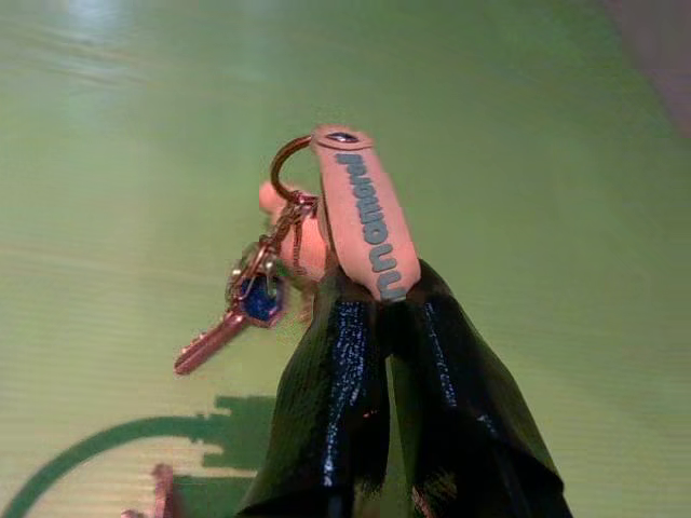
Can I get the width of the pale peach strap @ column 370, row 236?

The width of the pale peach strap @ column 370, row 236 is 16 mm.

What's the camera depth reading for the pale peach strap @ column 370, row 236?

In camera coordinates, the pale peach strap @ column 370, row 236 has a depth of 89 mm.

